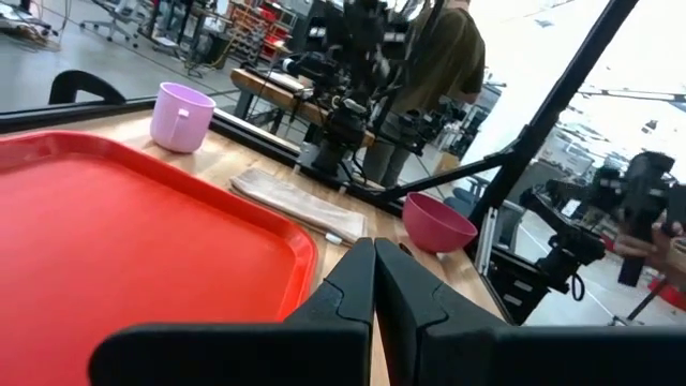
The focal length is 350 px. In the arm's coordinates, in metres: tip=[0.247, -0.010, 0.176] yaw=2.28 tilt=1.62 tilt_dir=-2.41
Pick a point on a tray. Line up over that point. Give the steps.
Tray: at (136, 247)
Where the gripper would land: below the image
Offset right in the image ≈ -0.156 m
Offset up in the image ≈ 0.213 m
Image right, in the arm's axes = (cos(yaw), sin(yaw)) = (cos(2.28), sin(2.28)) = (-0.651, 0.759)
Image up, in the arm's axes = (-sin(yaw), cos(yaw)) = (-0.759, -0.651)
Move = offset right * image right + offset up * image up = -0.156 * (-0.651, 0.759) + 0.213 * (-0.759, -0.651) = (-0.060, -0.257) m
Target = tip + move = (0.247, -0.010) + (-0.060, -0.257) = (0.187, -0.267) m
Length of the move = sqrt((-0.060)^2 + (-0.257)^2) = 0.264 m
Lined up to begin with (within 0.02 m)? 0.264 >= 0.02, so no
